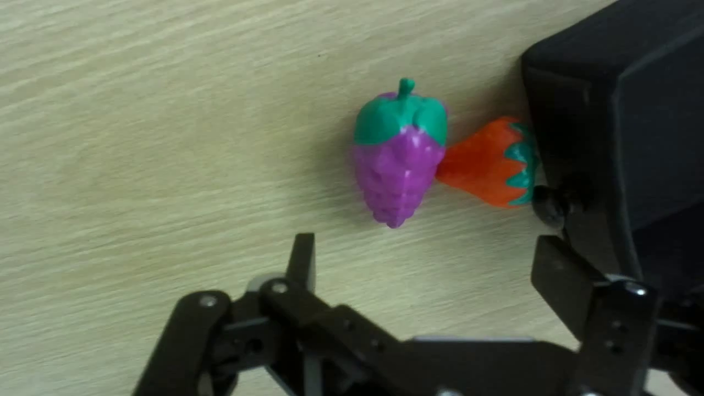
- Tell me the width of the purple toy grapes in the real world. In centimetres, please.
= 4.0
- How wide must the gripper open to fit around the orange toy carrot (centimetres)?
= 3.8
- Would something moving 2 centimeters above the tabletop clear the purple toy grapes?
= No.
